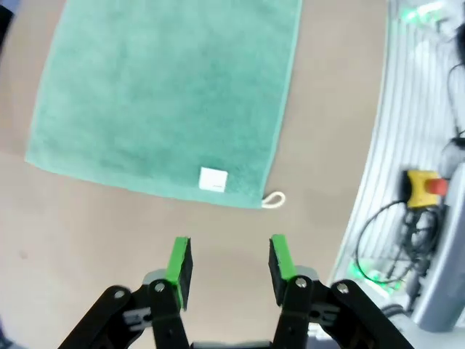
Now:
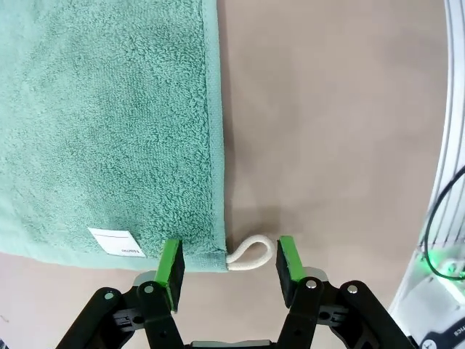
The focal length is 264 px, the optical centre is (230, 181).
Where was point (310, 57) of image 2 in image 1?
[316, 121]
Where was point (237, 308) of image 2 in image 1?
[256, 237]
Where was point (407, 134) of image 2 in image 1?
[348, 160]
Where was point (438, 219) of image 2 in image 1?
[365, 240]
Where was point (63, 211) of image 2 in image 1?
[180, 158]
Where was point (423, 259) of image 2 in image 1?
[354, 264]
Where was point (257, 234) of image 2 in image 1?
[279, 190]
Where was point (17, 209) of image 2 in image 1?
[139, 149]
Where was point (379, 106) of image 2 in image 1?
[338, 146]
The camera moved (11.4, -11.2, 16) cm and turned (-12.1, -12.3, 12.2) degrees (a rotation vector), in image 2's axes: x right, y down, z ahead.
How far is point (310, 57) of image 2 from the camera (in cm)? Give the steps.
Same point in image 1: (316, 121)
Lens distortion: too large to triangulate
Estimated depth ≈ 12.0 cm
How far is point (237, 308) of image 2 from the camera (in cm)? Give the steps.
Same point in image 1: (256, 237)
Lens distortion: too large to triangulate
Estimated depth ≈ 18.6 cm
